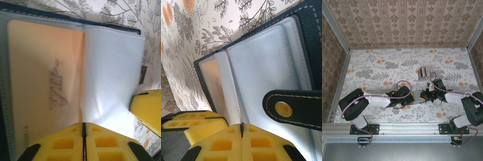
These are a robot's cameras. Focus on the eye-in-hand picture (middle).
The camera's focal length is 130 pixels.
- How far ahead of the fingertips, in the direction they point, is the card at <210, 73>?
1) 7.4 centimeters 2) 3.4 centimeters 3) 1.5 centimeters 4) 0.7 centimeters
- 1)
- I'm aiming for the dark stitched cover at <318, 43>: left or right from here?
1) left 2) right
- 2)
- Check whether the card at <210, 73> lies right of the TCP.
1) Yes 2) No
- 2)
